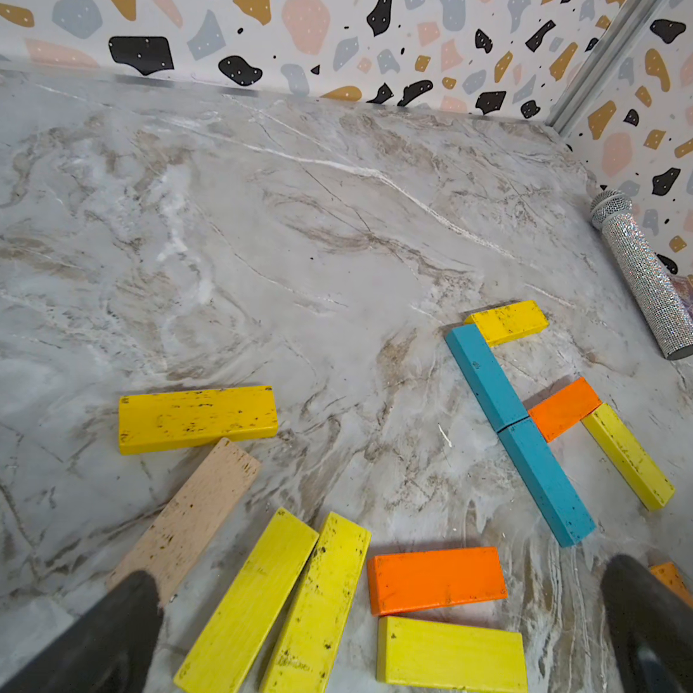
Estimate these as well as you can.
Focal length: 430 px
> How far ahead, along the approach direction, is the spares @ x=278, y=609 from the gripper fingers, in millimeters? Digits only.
80
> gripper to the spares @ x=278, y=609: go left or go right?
left
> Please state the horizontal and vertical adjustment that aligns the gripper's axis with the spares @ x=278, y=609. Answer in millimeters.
left 46 and down 129
